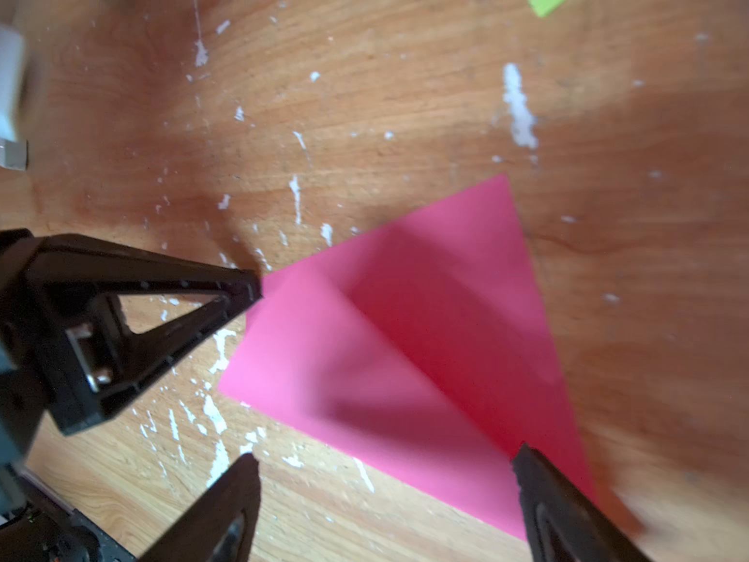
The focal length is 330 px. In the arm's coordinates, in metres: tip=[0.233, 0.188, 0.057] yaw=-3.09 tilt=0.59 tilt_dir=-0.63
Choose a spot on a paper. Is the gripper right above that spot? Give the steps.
Paper: at (396, 354)
Spot straight below the gripper: (441, 406)
Gap right in the picture ≈ -0.020 m
Gap up in the picture ≈ 0.017 m
Picture right, in the arm's axes = (cos(yaw), sin(yaw)) = (cos(-3.09), sin(-3.09)) = (-0.999, -0.052)
Picture up, in the arm's axes = (-sin(yaw), cos(yaw)) = (0.052, -0.999)
Move = gap right × picture right + gap up × picture up = -0.020 × (-0.999, -0.052) + 0.017 × (0.052, -0.999) = (0.021, -0.016) m
Goal = tip + move = (0.233, 0.188) + (0.021, -0.016) = (0.254, 0.172) m
Length of the move = √(0.021² + (-0.016)²) = 0.026 m
Lined up (within 0.02 m)? 0.026 ≥ 0.02, so no
